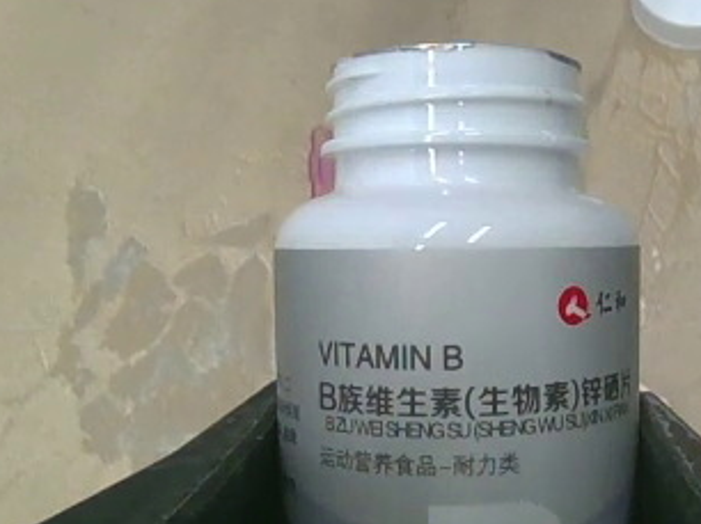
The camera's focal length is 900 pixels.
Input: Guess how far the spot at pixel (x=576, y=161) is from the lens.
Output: 0.118 m or so.
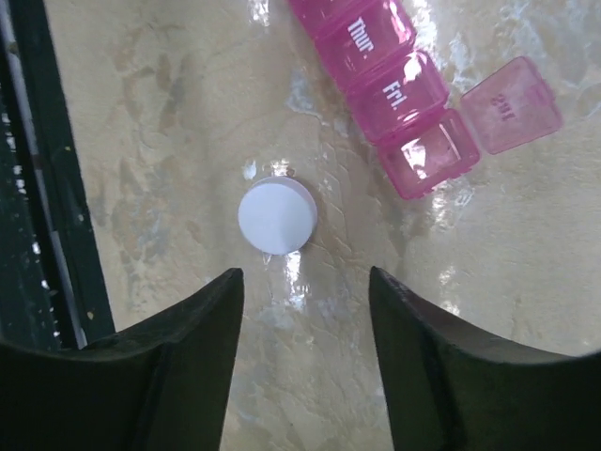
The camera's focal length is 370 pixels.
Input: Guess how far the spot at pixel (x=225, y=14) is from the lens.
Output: 0.191 m or so.
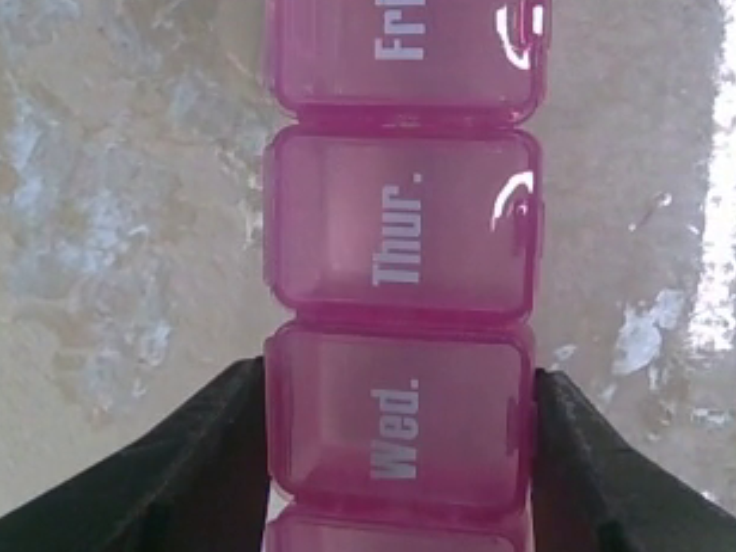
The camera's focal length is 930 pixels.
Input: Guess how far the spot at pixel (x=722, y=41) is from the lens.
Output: 0.189 m or so.
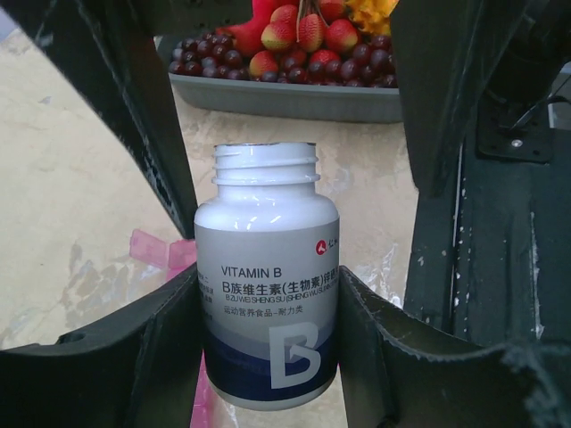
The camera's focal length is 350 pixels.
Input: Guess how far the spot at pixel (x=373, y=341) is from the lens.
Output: 0.079 m or so.
